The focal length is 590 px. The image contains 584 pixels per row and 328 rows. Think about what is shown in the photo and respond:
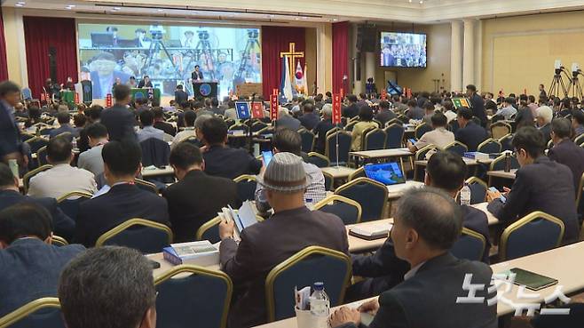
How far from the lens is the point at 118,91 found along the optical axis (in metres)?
6.79

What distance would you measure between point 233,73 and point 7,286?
68.0ft

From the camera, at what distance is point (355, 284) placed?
331 cm

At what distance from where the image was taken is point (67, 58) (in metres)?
19.7

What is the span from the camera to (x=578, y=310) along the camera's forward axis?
78.8 inches

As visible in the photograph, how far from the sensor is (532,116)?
427 inches

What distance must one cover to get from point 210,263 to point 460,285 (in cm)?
151

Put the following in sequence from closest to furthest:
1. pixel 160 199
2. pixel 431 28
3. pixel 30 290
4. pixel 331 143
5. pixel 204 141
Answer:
pixel 30 290 < pixel 160 199 < pixel 204 141 < pixel 331 143 < pixel 431 28

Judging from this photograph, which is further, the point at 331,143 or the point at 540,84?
the point at 540,84

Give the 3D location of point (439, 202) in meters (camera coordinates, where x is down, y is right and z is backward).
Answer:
(0.13, 0.52, -2.09)

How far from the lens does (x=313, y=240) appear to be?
110 inches

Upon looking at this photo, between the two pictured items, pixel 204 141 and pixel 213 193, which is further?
pixel 204 141

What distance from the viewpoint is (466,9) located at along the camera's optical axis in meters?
20.6

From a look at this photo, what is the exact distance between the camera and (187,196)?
13.0 ft

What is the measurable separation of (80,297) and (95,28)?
20.1 meters

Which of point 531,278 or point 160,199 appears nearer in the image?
point 531,278

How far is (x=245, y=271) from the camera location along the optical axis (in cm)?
274

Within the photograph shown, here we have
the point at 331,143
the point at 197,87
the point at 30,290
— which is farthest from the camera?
the point at 197,87

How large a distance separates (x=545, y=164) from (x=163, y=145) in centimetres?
443

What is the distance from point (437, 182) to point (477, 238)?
37 cm

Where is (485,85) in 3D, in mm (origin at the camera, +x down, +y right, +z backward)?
(-2904, 7212, -22078)

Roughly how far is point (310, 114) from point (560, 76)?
12.0m

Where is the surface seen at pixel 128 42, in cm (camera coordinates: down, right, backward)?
(-413, -556, -2016)
